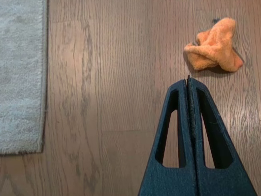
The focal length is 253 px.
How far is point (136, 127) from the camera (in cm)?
60.5
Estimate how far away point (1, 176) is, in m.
0.60
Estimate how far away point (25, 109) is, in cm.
61.6
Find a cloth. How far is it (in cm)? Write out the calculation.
Pixel: (214, 46)
Opposite edges: (185, 53), (232, 44)
Span in pixels = sqrt((232 - 185)**2 + (53 - 44)**2) = 48 px
Real span ~ 11.4 cm
Depth = focal length * real span / span in pixels = 253 * 11.4 / 48 = 60.1 cm
